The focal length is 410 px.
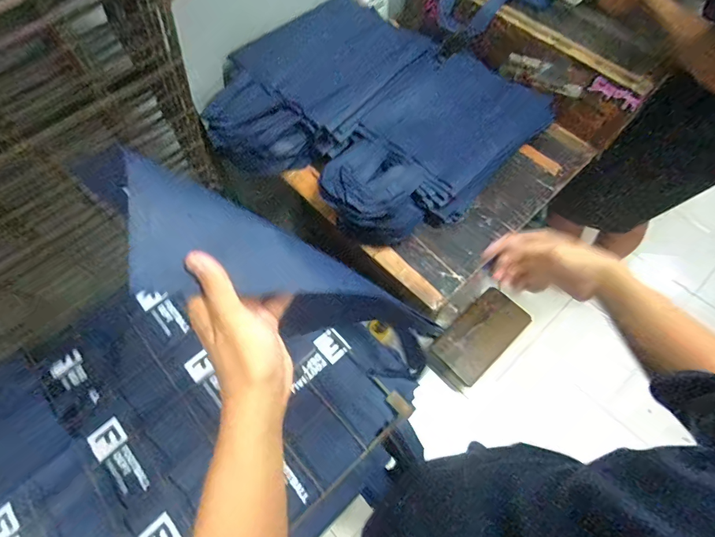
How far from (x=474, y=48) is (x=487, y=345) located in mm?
880

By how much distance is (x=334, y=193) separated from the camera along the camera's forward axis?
2.504 feet

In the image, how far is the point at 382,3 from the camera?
1.05 metres

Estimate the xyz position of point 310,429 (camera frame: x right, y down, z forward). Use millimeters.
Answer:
(-86, 296, 748)

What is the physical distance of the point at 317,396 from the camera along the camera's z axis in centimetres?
77.7

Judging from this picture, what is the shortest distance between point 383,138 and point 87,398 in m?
0.79

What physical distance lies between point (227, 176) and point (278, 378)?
2.179ft

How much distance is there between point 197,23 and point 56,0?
1.17m

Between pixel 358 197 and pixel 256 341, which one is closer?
pixel 256 341

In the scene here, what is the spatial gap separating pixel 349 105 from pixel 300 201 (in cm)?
22.7

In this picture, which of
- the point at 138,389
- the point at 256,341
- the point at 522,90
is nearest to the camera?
the point at 256,341

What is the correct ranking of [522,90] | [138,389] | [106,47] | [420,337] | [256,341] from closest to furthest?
1. [256,341]
2. [106,47]
3. [138,389]
4. [522,90]
5. [420,337]

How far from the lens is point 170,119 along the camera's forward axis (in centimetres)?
77.1

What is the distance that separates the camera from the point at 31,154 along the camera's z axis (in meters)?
0.77

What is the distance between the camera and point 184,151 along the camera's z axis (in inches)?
32.23

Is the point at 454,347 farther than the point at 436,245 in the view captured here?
Yes

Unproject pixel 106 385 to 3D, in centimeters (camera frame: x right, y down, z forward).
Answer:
(-50.8, 23.7, 81.3)

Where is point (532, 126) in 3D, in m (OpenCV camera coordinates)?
(0.400, -0.324, 0.948)

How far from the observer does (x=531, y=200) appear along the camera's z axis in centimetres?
85.2

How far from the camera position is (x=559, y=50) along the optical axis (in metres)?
0.85

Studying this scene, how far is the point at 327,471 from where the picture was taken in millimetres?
722

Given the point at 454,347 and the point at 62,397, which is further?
the point at 454,347

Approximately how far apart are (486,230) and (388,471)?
0.50m
